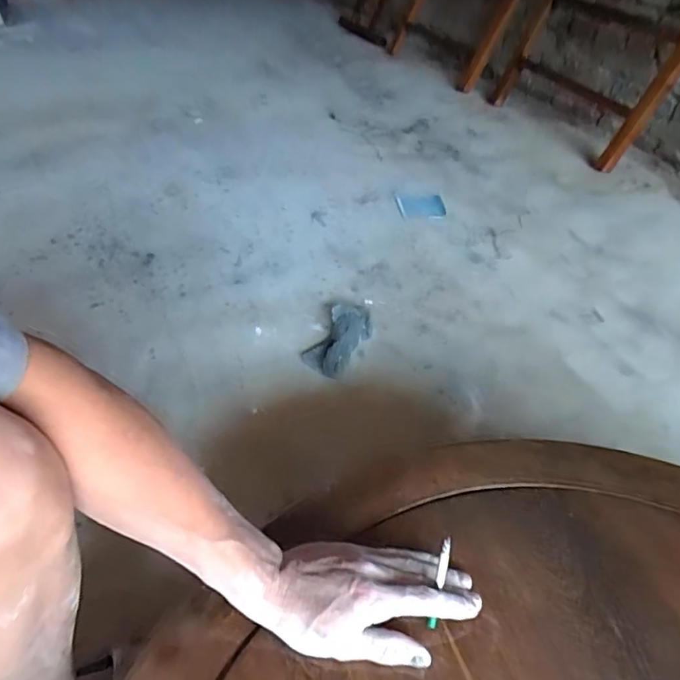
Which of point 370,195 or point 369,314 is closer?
point 369,314

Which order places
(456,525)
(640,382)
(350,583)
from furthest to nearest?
(640,382), (456,525), (350,583)

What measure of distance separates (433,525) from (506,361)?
588mm

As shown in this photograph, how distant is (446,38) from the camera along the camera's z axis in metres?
2.428

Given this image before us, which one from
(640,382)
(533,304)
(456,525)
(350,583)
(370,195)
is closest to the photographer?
(350,583)

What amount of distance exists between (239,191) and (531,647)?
4.226ft

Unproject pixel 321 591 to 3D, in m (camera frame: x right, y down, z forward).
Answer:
(-0.014, 0.193, 0.387)

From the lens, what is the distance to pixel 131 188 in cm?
146.4

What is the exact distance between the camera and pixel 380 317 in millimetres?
1032

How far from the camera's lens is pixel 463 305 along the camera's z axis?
1098mm

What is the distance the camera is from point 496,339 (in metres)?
1.028

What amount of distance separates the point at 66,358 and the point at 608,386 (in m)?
0.899

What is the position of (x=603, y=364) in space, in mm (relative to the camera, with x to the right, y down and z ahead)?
(501, 47, 960)

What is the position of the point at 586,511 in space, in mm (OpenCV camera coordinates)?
(238, 166, 487)

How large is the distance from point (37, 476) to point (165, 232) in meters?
1.068

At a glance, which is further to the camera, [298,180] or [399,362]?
[298,180]

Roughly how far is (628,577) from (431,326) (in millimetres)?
634

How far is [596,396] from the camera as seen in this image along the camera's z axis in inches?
36.18

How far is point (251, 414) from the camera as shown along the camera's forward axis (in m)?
0.868

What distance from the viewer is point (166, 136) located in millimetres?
1691

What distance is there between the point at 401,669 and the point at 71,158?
1.686 m

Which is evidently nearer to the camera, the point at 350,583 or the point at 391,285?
the point at 350,583

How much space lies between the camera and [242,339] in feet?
3.233
